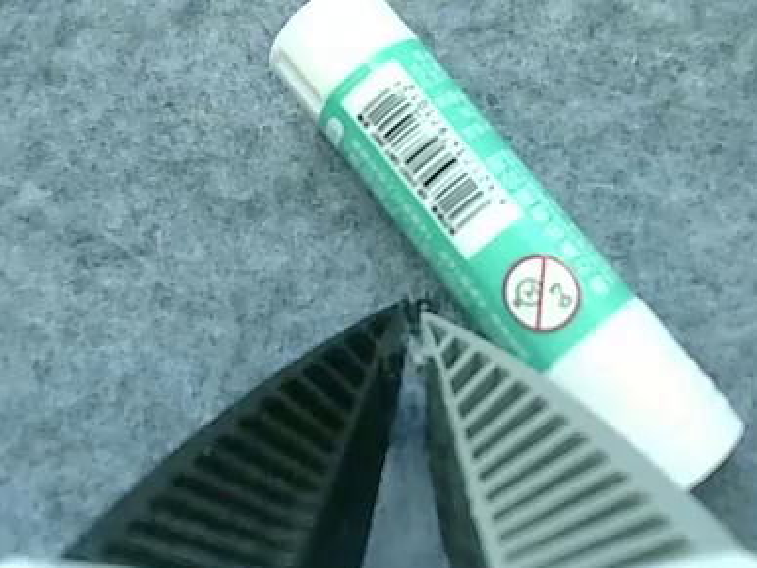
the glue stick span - 8.4 centimetres.
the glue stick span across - 1.9 centimetres.
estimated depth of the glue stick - 11.8 centimetres.
